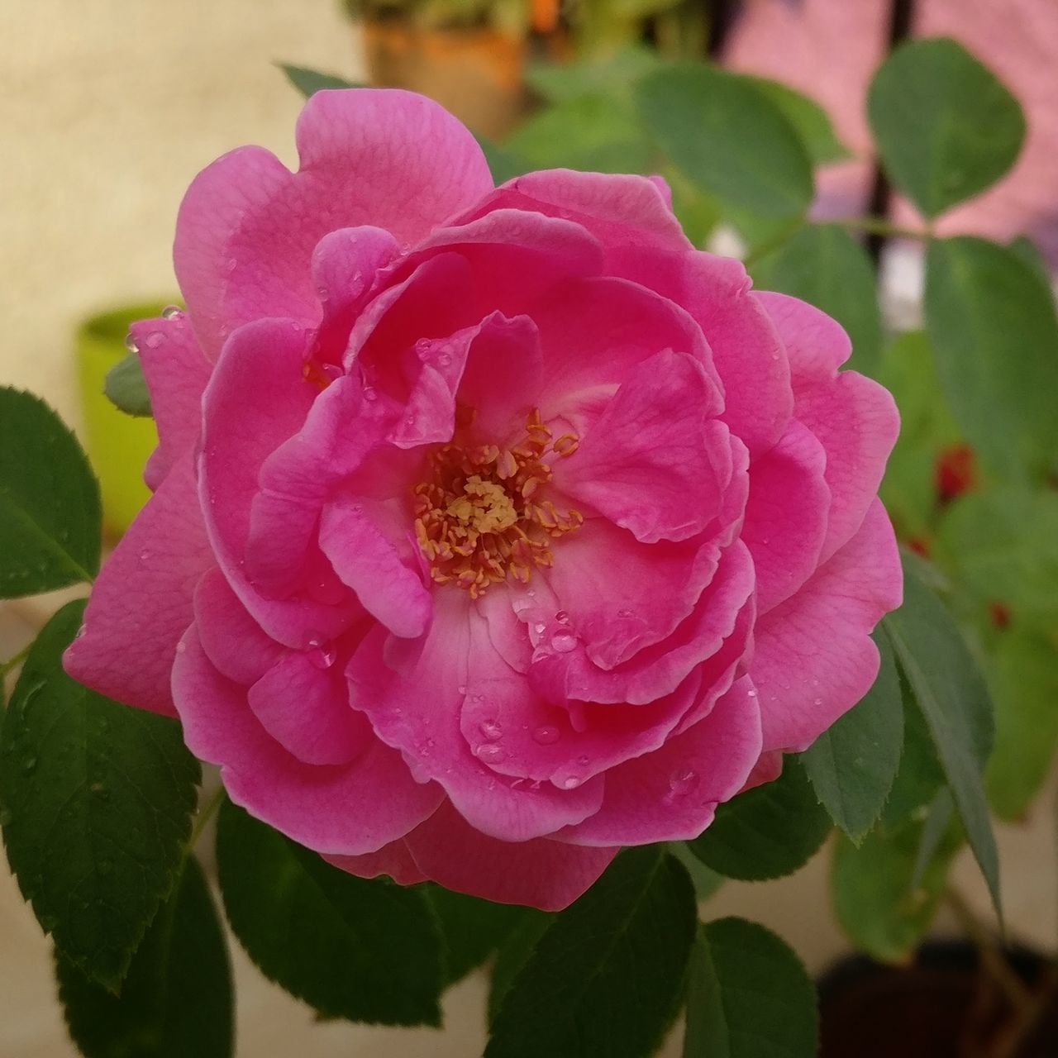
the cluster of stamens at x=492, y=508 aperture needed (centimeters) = 1.7
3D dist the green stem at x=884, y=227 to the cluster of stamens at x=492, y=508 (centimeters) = 9.5
